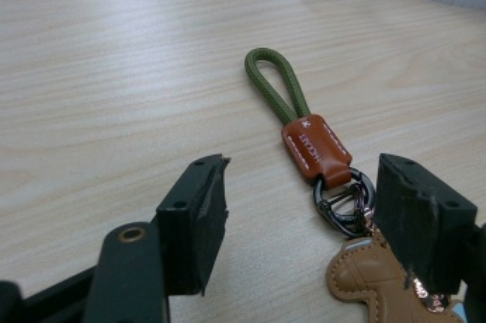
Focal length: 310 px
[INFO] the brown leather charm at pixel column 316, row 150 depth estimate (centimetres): 14.4
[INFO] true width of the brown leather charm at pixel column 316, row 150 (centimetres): 2.4
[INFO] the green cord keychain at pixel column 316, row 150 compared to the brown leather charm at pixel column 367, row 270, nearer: brown leather charm
